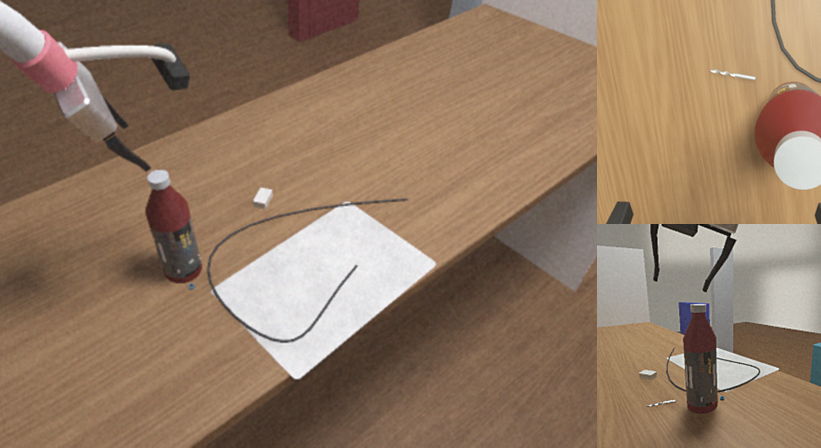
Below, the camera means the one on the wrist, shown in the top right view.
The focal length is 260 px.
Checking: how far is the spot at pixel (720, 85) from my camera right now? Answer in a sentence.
The camera is 35.9 centimeters from the spot at pixel (720, 85).
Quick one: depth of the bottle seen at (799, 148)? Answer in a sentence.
I'd say 13.7 centimeters.
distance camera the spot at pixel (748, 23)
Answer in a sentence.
That's 33.6 centimeters.
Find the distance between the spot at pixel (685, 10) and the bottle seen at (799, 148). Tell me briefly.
About 27.7 centimeters, straight-line.
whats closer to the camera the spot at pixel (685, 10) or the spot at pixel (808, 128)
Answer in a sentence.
That's the spot at pixel (808, 128).
